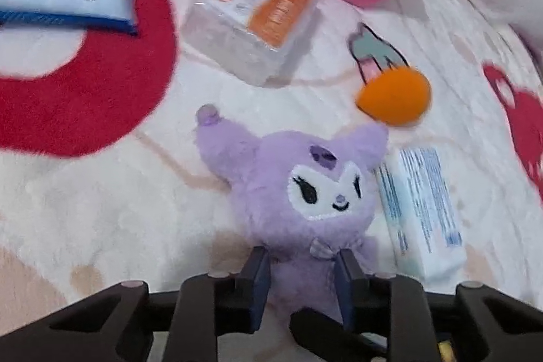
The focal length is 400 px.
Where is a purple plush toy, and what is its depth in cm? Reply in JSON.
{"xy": [303, 193], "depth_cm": 16.2}
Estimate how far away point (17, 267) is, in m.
0.114
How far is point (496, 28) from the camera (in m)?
0.502
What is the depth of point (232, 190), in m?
0.181
